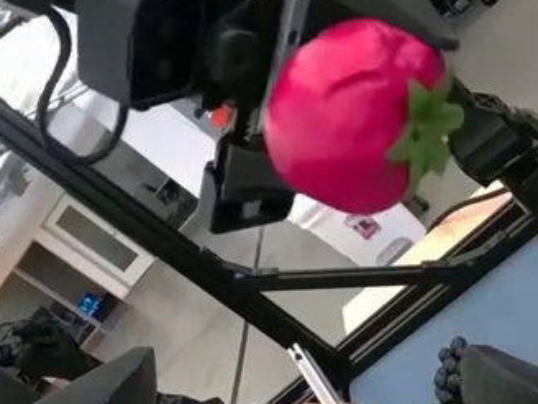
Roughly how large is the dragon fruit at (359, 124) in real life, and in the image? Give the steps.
Physical size ≈ 6.1 cm
Edges: (321, 201), (405, 34)
Apparent size = √((405 − 321)² + (201 − 34)²) = 187 px
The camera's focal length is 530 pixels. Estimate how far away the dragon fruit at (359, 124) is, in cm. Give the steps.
Depth = focal length × physical size ÷ apparent size = 530 × 6.1 ÷ 187 = 17.3 cm
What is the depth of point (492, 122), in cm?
58.3
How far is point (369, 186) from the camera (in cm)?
18.1
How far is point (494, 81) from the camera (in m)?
2.999
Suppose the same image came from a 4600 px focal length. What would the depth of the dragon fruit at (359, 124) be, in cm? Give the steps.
Depth = focal length × physical size ÷ apparent size = 4600 × 6.1 ÷ 187 = 150.1 cm
